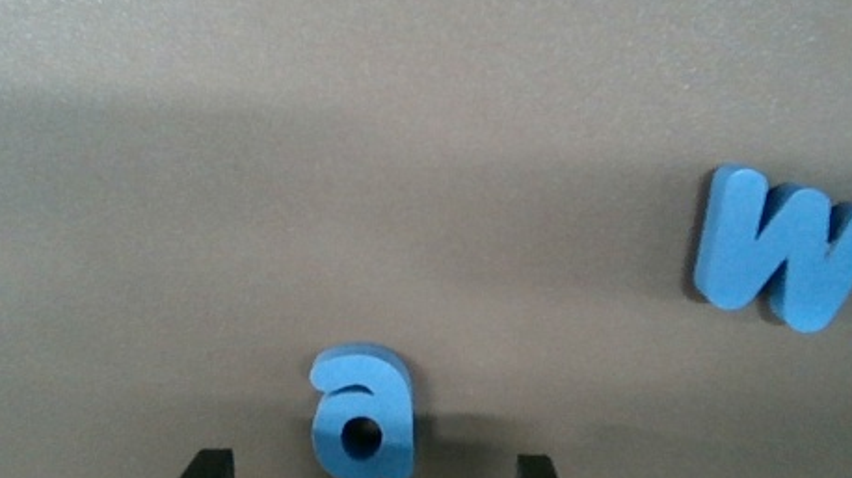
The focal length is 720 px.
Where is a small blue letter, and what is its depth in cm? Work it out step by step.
Location: (365, 411)
Edges: (314, 415), (411, 413)
Size in the image = √((411 − 314)² + (415 − 413)²) = 97 px
True size ≈ 2.3 cm
Depth = focal length × true size ÷ size in the image = 720 × 2.3 ÷ 97 = 17.1 cm
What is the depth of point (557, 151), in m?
0.16
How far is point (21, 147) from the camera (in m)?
0.16
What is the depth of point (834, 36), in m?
0.16
